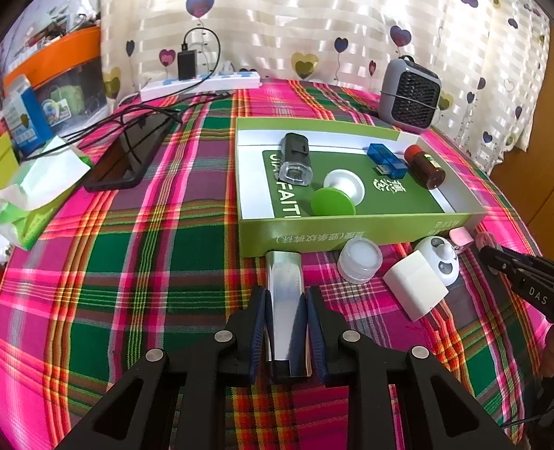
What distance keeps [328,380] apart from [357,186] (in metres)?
0.14

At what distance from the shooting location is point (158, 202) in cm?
17.2

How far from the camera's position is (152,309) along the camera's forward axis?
115 mm

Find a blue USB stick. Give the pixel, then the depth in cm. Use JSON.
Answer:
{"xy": [386, 162], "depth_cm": 22.3}

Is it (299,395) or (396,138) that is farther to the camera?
(396,138)

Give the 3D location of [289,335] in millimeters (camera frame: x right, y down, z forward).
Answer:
(6, 52, 99)

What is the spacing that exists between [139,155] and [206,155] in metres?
0.08

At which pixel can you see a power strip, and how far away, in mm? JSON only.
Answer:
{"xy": [203, 87], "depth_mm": 379}

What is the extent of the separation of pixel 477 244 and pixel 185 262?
0.890 feet

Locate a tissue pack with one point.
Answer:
(36, 190)

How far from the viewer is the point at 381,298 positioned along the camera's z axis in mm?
133

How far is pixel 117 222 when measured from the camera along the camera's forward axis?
0.15 metres

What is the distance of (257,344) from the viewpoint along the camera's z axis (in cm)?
7.8

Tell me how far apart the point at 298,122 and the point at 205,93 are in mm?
269

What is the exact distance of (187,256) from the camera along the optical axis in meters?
0.14

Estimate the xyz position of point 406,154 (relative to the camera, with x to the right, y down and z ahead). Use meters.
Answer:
(0.159, -0.089, 0.240)

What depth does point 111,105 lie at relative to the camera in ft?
1.14

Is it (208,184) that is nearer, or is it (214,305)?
(214,305)

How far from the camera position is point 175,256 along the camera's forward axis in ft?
0.46

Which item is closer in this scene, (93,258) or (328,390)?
(328,390)

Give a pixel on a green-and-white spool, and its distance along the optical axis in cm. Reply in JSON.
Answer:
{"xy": [338, 195], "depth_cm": 14.6}

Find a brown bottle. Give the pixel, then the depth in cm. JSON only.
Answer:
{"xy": [425, 167], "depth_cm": 21.2}

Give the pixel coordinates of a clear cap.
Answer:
[359, 260]
